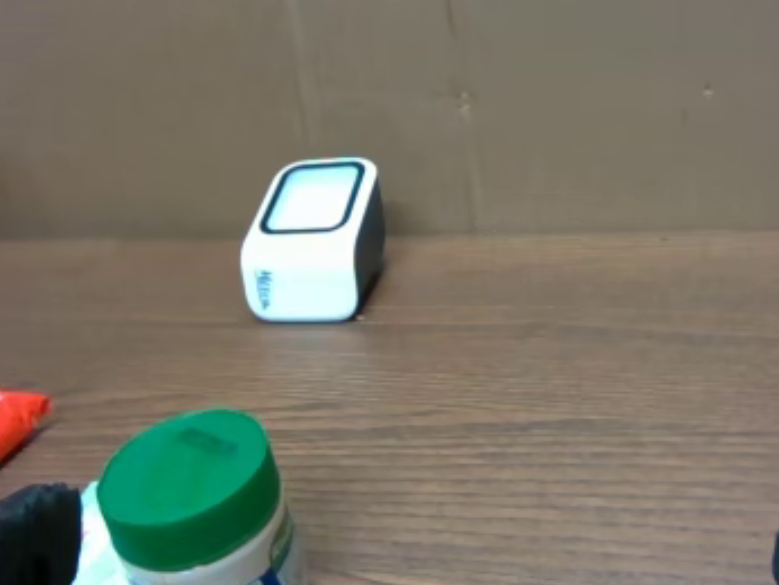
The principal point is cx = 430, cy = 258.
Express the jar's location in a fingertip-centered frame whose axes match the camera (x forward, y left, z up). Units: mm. (172, 88, -50)
